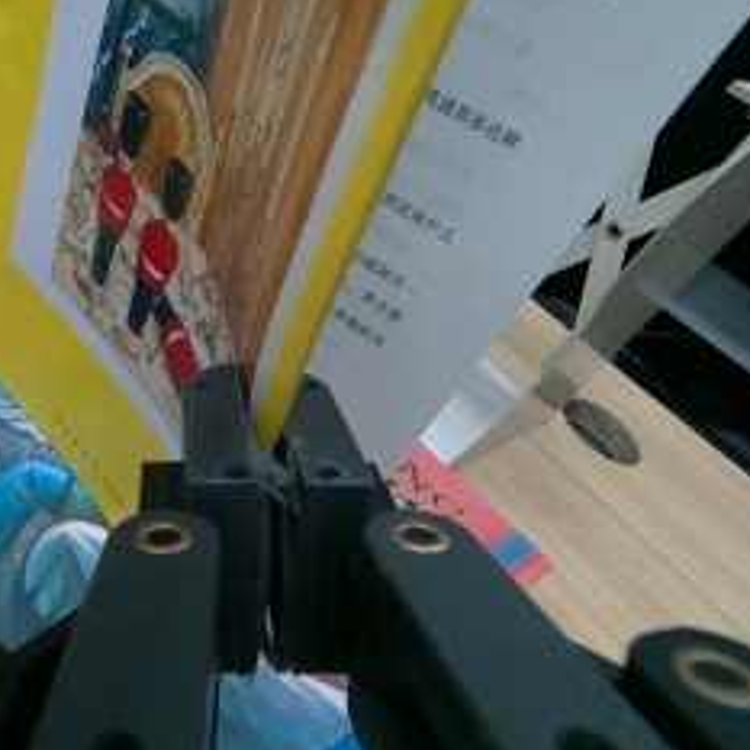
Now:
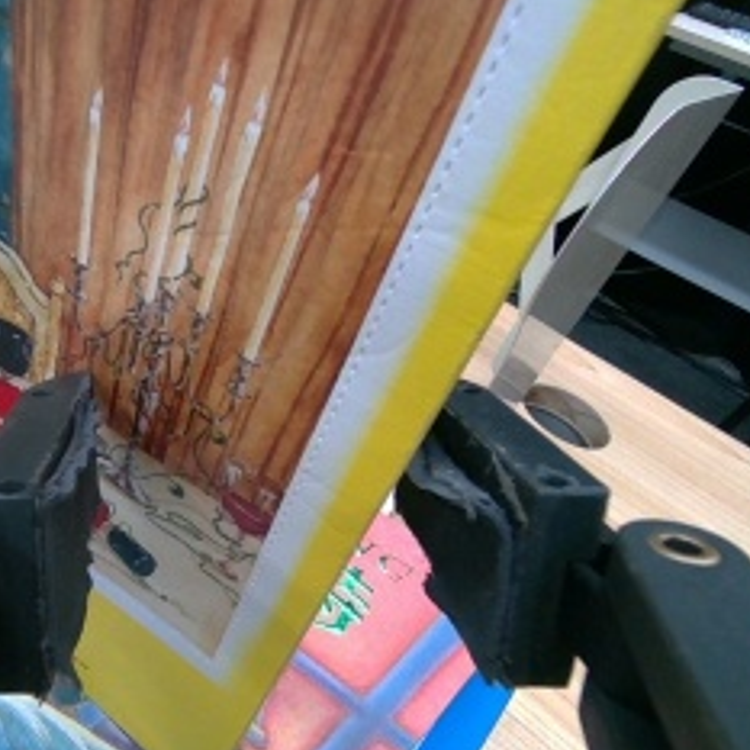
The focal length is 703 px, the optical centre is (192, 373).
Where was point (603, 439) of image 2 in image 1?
[632, 458]
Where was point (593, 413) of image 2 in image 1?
[626, 434]
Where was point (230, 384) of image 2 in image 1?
moved
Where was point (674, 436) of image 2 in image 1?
[701, 469]
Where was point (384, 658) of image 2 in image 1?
hidden
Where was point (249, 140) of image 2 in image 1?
moved
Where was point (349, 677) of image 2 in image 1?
hidden
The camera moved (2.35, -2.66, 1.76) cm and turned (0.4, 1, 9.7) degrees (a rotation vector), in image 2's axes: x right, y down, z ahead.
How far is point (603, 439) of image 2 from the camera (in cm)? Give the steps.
Same point in image 1: (632, 458)
Lens distortion: small
With the camera's turn undone = (632, 458) rotated by (-0.4, -1, -9.7) degrees = (624, 388)
Parallax in y = 388 − 439 = -51 px
Pixels from centre = 388 − 373 = 15 px
Depth = (focal length × move down − pixels from centre × move ahead) / parallax = (703 × (-2.66) − 15 × 1.76) / (-51) = (-1869.98 − 26.4) / (-51) = -1896.38 / (-51) = 37.2 cm
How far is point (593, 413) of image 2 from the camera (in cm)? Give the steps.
Same point in image 1: (626, 434)
Lens distortion: small
With the camera's turn undone = (626, 434) rotated by (-0.4, -1, -9.7) degrees = (614, 366)
Parallax in y = 366 − 413 = -47 px
Pixels from centre = 366 − 373 = -7 px
Depth = (focal length × move down − pixels from centre × move ahead) / parallax = (703 × (-2.66) − (-7) × 1.76) / (-47) = (-1869.98 − (-12.32)) / (-47) = -1857.66 / (-47) = 39.5 cm
